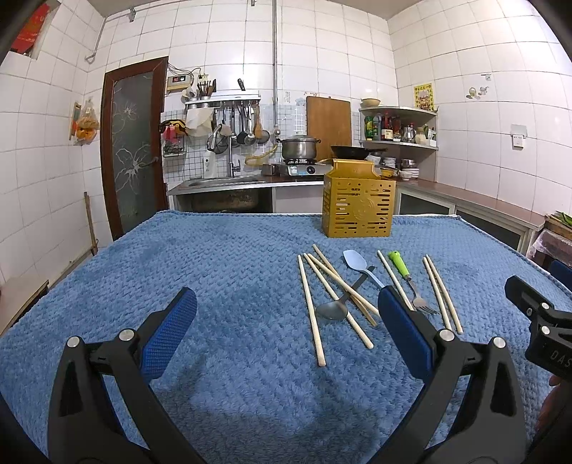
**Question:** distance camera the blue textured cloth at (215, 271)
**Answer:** 336 millimetres

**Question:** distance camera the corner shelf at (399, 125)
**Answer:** 1737 millimetres

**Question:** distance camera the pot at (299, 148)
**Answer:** 1419 millimetres

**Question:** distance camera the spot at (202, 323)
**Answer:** 225 millimetres

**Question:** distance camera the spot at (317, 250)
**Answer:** 401 millimetres

